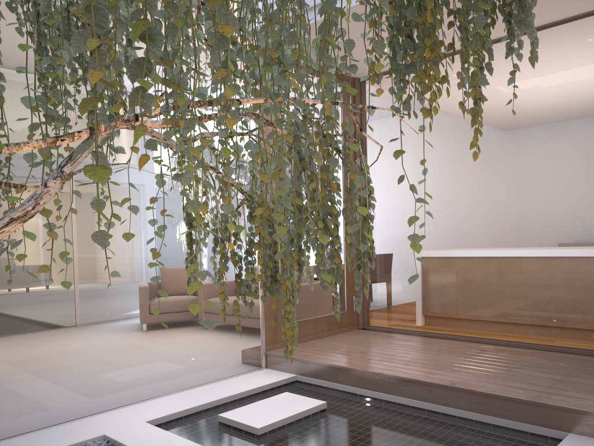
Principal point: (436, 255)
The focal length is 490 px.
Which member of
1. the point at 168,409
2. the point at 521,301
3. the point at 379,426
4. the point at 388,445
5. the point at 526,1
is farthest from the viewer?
the point at 521,301

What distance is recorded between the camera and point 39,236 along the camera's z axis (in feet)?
9.04

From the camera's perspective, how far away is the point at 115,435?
8.75ft

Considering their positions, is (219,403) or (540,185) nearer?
(219,403)

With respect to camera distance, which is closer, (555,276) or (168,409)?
(168,409)

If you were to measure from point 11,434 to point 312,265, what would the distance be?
227 centimetres

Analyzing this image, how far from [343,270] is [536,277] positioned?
1886 millimetres

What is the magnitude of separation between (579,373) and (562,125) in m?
1.80

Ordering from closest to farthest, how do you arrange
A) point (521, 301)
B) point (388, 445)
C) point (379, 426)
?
point (388, 445), point (379, 426), point (521, 301)

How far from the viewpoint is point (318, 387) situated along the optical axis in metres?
3.58

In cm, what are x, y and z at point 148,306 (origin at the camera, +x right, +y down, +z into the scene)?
(-189, 34, 323)

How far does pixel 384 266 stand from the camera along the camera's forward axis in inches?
185

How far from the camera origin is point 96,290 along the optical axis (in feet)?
9.81

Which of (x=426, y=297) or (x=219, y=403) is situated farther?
(x=426, y=297)

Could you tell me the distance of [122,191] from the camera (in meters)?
3.10

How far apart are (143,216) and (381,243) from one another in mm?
2065

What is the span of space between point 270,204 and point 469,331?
199cm

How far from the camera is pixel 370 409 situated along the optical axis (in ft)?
10.2

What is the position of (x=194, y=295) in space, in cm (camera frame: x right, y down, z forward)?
(-171, 28, 349)

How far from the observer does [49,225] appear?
1406 millimetres

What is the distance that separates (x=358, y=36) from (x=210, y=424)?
2927 mm

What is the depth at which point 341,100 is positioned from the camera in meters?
1.57

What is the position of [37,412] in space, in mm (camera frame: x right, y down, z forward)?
(-2226, 882, 2760)
